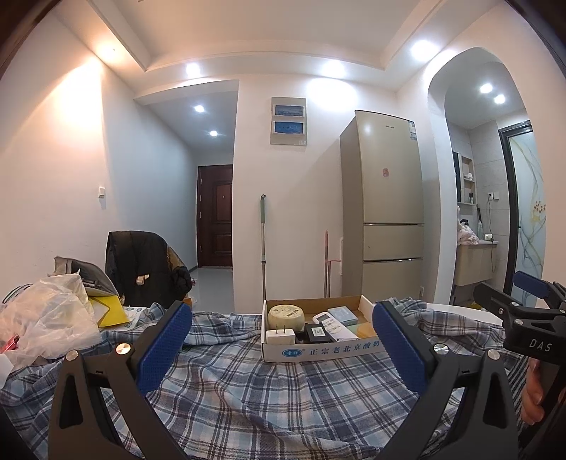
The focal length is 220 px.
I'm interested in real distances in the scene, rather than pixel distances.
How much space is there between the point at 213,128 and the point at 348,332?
3.54 meters

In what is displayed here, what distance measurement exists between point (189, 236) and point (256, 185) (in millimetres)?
2755

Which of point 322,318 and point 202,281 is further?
point 202,281

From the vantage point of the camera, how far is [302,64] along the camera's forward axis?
157.9 centimetres

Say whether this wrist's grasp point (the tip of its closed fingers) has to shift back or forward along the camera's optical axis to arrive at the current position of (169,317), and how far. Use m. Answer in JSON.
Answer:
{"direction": "back", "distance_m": 0.042}

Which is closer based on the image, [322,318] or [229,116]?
[322,318]

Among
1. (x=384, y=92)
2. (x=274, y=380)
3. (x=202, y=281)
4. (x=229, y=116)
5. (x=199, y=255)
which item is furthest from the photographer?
(x=199, y=255)

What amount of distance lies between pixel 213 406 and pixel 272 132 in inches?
76.58

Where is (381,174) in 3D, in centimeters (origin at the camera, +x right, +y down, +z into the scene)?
(67.6, -43.6, 133.1)

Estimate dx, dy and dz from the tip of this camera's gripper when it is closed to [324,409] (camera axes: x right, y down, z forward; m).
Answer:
(0.053, 0.178, 0.074)

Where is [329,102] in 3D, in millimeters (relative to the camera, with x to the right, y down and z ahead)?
(451, -1312, 1769)

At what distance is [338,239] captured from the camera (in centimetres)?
183.8

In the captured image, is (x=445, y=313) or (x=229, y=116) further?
(x=229, y=116)

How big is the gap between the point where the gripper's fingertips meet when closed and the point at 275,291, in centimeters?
175.4

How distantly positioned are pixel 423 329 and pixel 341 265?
148.7 centimetres

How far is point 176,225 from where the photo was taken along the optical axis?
11.055 ft

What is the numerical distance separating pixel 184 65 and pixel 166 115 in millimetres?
1152

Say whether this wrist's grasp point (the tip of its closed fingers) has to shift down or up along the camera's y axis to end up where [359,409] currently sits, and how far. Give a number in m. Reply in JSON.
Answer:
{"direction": "down", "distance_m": 0.178}

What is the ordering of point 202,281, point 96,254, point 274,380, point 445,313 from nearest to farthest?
point 274,380 < point 445,313 < point 96,254 < point 202,281

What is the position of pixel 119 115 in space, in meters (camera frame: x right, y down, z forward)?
(-1.683, -1.267, 1.488)

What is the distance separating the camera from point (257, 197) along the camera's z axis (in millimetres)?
1798

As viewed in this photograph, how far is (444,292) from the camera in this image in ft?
4.92

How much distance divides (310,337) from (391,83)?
2.51 meters

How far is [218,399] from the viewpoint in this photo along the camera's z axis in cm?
21.4

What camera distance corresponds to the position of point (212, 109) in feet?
7.89

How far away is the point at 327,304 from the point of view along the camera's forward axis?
49.7cm

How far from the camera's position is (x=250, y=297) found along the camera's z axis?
6.016 feet
